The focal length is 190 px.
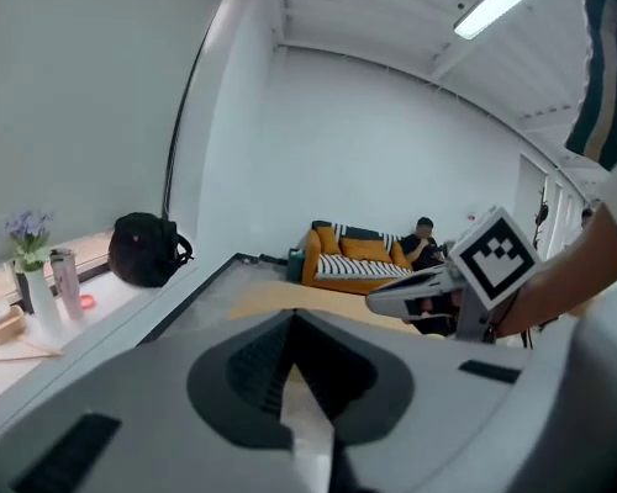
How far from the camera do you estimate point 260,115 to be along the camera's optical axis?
1.672 metres

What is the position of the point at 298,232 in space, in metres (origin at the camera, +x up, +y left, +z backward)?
(0.164, 0.121, -2.158)

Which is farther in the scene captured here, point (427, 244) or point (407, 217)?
point (407, 217)

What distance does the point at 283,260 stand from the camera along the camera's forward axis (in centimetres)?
225.7

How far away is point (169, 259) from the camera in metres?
0.753

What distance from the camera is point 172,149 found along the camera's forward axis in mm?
908

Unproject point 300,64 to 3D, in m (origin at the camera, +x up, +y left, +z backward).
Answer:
(2.093, 0.046, -1.565)

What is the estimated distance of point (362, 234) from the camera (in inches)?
83.88

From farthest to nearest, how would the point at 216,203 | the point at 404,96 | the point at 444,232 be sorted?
the point at 444,232 > the point at 404,96 > the point at 216,203

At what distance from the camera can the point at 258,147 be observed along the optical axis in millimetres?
1839

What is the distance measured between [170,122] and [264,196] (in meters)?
1.268

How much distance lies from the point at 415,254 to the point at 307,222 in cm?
125.8

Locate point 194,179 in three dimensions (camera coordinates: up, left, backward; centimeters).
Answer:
(41.7, 72.2, -100.0)

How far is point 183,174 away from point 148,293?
75.8 cm

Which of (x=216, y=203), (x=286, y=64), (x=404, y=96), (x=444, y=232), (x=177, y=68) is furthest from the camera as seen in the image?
(x=444, y=232)

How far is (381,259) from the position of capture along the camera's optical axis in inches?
73.43

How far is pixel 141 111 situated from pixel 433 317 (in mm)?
1265

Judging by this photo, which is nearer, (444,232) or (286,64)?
(286,64)

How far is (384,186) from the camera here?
6.682 ft

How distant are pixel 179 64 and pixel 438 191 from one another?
2835mm

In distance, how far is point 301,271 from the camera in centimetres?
190.1

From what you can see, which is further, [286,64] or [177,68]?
[286,64]

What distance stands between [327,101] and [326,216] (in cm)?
132.8
